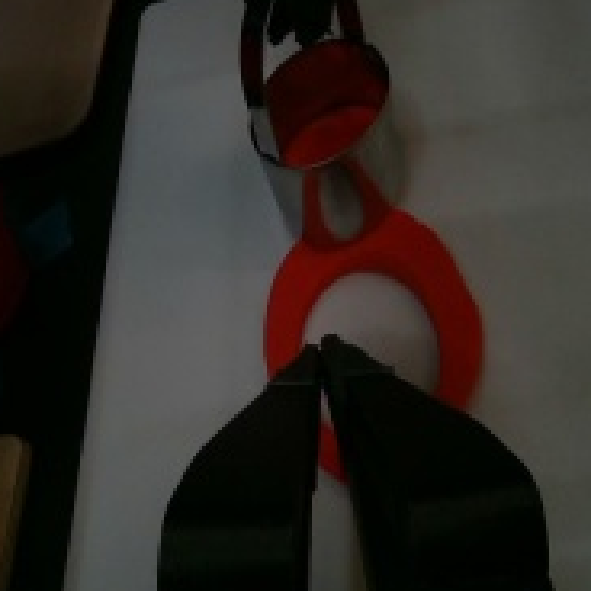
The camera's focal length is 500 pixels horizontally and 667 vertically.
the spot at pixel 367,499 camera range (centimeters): 11.5
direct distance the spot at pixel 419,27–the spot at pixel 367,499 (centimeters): 18.7
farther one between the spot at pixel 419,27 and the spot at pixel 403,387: spot at pixel 419,27
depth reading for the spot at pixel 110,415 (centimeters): 20.2
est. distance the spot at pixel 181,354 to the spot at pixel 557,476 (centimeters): 14.0
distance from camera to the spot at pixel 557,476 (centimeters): 15.7
